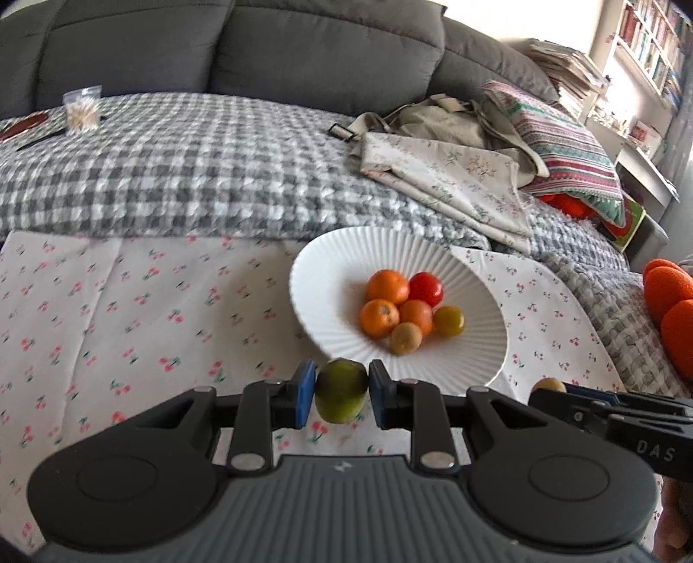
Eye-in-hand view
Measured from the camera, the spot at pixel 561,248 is 21 inches away.
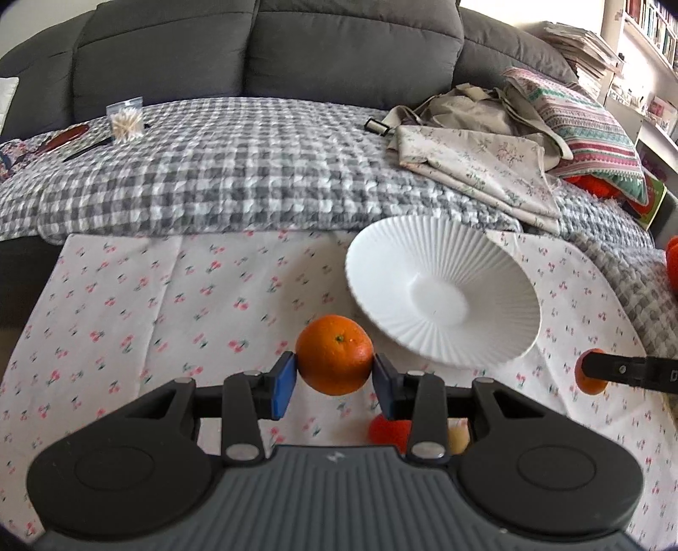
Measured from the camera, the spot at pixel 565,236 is 18 inches away.
